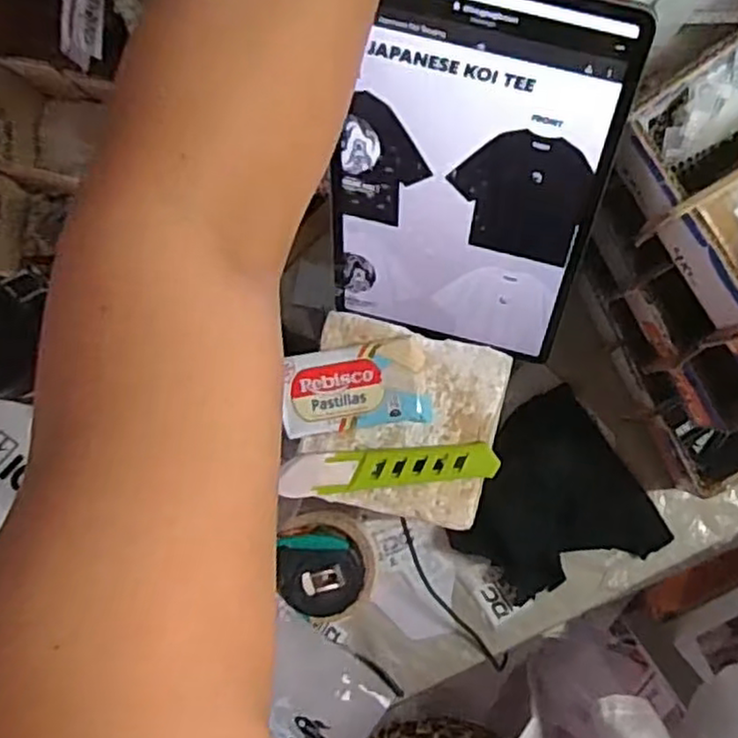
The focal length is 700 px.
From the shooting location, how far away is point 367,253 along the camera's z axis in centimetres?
48.9

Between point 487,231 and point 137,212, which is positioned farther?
point 487,231

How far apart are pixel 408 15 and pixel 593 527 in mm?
419

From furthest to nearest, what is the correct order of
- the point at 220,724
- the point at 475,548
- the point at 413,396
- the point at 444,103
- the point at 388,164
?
the point at 475,548, the point at 413,396, the point at 388,164, the point at 444,103, the point at 220,724

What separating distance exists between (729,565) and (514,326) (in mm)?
1087

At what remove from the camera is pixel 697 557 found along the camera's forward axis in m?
0.575

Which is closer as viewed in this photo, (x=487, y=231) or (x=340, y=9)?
(x=340, y=9)

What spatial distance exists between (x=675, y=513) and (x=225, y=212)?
476 millimetres

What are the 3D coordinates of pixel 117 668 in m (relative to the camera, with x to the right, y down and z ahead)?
(-0.063, 0.077, 0.187)

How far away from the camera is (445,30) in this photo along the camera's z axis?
0.363 metres

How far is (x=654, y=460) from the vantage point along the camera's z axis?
0.579 m

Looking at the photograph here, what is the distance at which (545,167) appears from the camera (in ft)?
1.297

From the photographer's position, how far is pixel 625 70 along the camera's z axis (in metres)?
0.344

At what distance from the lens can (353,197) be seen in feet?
1.498

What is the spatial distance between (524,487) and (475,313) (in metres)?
0.177

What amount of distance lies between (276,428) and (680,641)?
1014mm

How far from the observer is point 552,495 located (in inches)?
23.10

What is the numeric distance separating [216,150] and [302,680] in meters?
0.486

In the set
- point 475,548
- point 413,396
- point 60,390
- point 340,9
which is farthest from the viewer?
point 475,548

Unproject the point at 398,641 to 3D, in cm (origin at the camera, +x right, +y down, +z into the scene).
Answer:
(2.8, 24.5, 62.1)

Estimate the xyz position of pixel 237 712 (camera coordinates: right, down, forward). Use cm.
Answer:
(-3.6, 9.6, 19.7)

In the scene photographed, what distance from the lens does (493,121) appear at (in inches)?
15.19

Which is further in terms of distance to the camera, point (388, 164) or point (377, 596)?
point (377, 596)
